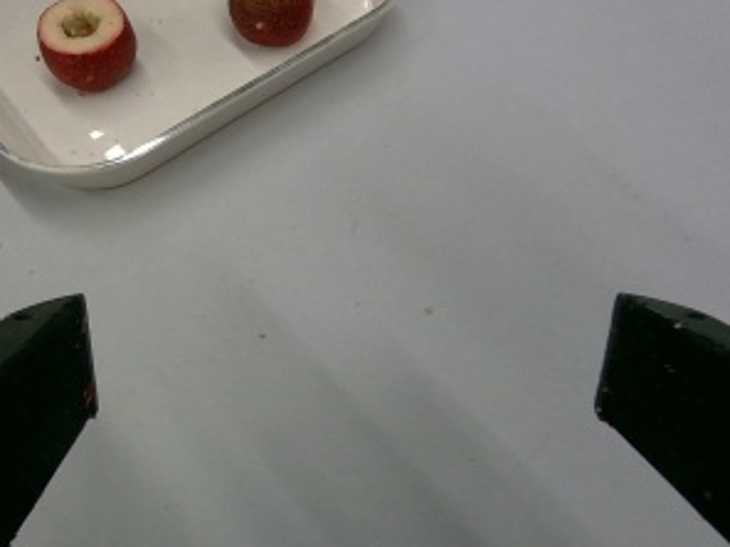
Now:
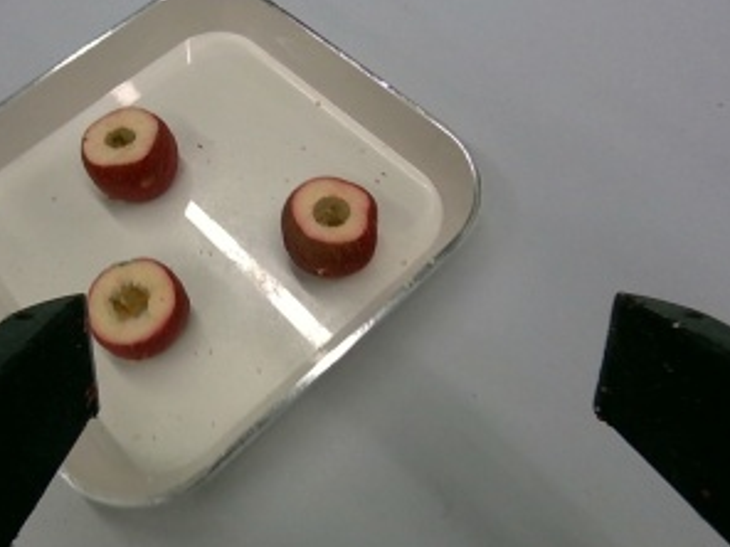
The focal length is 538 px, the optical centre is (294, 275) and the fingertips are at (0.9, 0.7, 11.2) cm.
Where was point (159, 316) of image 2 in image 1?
[106, 35]
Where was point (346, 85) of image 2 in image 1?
out of view
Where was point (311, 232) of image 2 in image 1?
out of view
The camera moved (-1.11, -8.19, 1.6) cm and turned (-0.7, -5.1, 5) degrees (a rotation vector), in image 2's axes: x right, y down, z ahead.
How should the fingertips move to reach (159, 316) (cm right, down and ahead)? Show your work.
In image 1: (106, 35)
Lens distortion: small
With the camera's turn undone = (106, 35) rotated by (0.7, 5.1, -5) degrees = (138, 49)
Parallax in y = 49 - 316 = -267 px
Pixels from centre = 49 - 275 = -226 px
Depth = (focal length × move down - pixels from centre × move ahead) / parallax = (538 × (-8.19) - (-226) × 1.6) / (-267) = (-4406.22 - (-361.6)) / (-267) = -4044.62 / (-267) = 15.1 cm
Right of the camera = (x - centre x) × depth / focal length = (159 - 294) × 15.1 / 538 = -3.8 cm
Down from the camera = (y - centre y) × depth / focal length = (316 - 275) × 15.1 / 538 = 1.2 cm
Offset = (right, down, depth) - fingertips = (-3.8, 1.2, 15.1) - (0.9, 0.7, 11.2) = (-4.7, 0.5, 3.9) cm
Between the fingers? no
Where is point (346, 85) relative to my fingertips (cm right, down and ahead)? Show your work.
In image 1: out of view, so can't triangulate
Depth ≈ 18.9 cm
Right of the camera = (x - centre x) × depth / focal length = (346 - 294) × 18.9 / 538 = 1.8 cm
Down from the camera = (y - centre y) × depth / focal length = (85 - 275) × 18.9 / 538 = -6.7 cm
Offset = (right, down, depth) - fingertips = (1.8, -6.7, 18.9) - (0.9, 0.7, 11.2) = (0.9, -7.4, 7.7) cm
Between the fingers? no
